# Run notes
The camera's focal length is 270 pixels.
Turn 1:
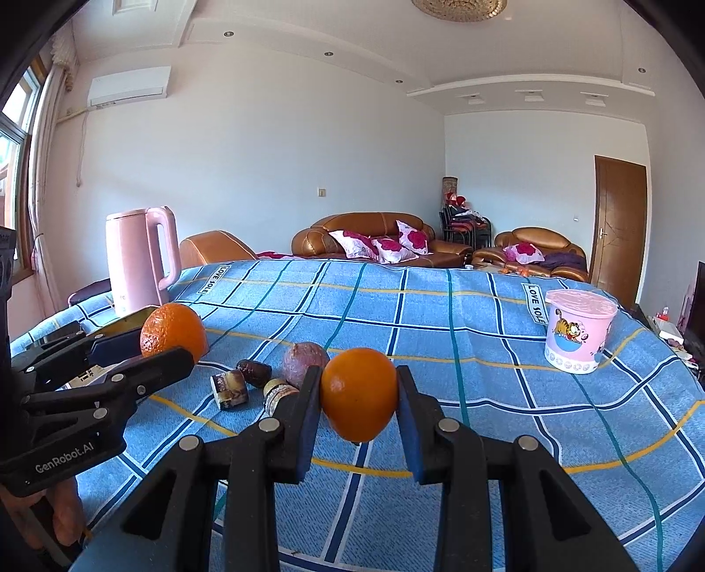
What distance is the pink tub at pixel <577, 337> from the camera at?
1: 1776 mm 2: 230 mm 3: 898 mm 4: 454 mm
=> 2
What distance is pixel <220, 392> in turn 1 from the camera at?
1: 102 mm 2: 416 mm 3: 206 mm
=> 3
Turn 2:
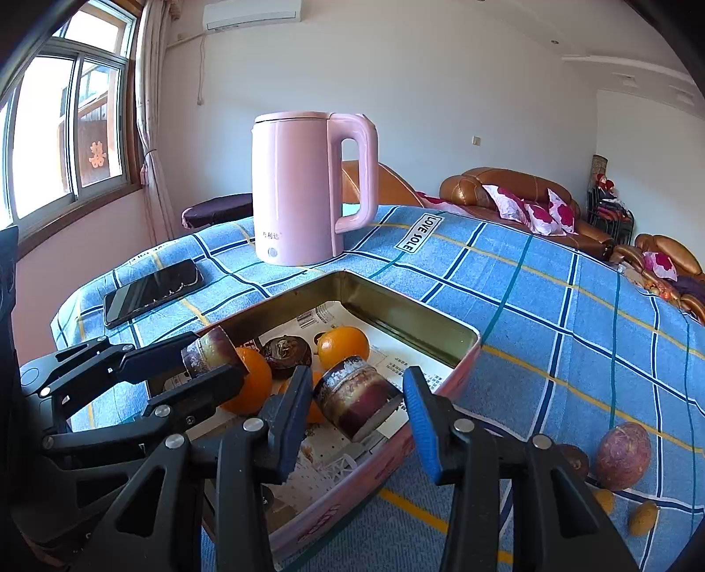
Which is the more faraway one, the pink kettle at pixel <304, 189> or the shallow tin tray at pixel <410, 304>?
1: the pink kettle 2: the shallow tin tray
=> 1
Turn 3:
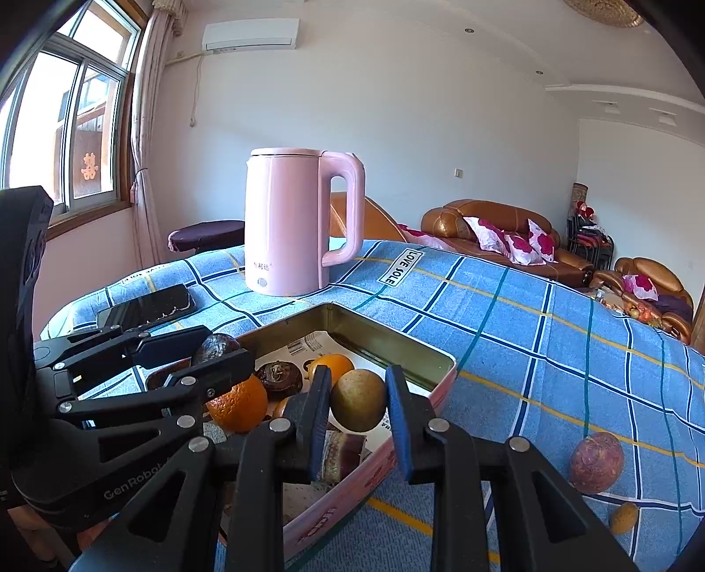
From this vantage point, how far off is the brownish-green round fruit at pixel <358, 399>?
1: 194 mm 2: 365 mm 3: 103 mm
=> 3
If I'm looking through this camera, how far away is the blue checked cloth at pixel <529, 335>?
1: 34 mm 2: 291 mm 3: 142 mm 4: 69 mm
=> 2
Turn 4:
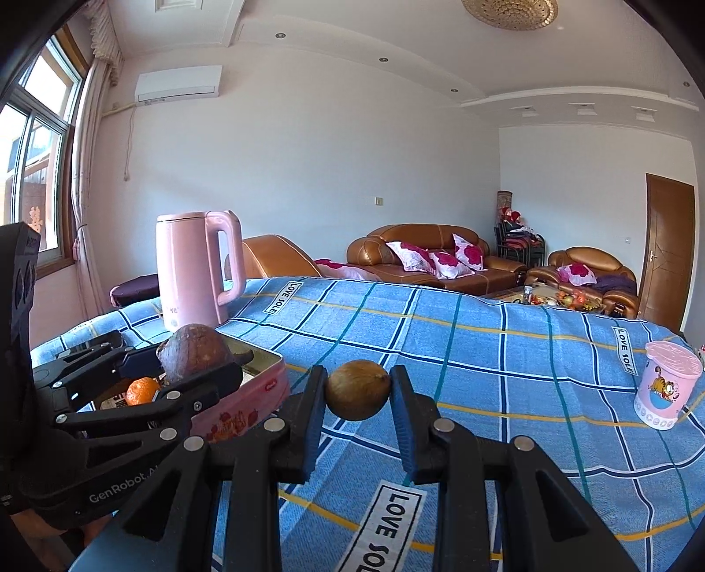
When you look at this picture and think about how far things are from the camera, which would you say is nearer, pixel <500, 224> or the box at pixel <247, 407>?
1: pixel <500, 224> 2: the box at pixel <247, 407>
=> 2
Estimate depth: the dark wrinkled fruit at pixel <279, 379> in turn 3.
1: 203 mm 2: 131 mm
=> 1
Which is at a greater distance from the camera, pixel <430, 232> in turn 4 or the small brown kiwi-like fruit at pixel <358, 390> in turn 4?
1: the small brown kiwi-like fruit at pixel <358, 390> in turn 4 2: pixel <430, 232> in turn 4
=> 2
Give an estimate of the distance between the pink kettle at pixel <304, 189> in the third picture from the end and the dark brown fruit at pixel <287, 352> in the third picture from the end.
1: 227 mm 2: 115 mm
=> 1
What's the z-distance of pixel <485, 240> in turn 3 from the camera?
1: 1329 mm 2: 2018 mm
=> 2
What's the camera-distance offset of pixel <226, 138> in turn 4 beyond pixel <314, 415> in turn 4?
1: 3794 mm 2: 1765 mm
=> 2
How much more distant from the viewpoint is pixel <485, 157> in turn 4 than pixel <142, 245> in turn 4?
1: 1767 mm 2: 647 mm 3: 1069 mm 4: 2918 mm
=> 1
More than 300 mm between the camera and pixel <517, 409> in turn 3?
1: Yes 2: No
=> 2
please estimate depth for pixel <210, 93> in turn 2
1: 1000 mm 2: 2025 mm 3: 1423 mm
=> 3
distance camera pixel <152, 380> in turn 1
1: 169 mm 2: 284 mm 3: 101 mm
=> 3
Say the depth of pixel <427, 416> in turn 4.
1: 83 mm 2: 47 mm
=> 1
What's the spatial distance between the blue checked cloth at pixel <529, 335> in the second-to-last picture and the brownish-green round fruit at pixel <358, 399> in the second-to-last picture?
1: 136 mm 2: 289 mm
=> 2
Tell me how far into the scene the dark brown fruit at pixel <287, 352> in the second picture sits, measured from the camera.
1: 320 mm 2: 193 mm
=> 2
